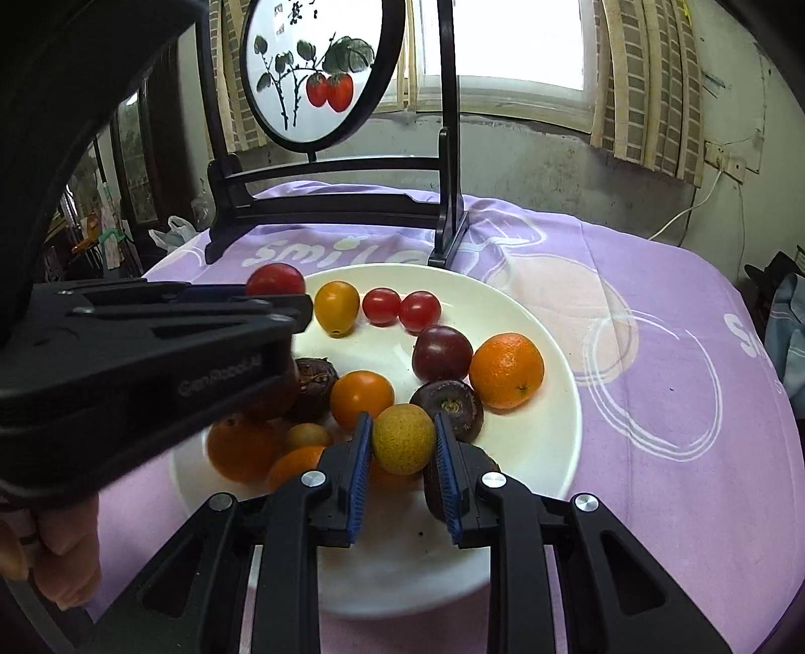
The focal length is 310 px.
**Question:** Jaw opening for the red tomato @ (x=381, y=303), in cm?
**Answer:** 2.9

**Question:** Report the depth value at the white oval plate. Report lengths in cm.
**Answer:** 12.0

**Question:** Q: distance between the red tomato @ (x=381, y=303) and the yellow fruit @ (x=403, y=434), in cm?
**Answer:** 14.8

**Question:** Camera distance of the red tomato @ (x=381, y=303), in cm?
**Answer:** 24.0

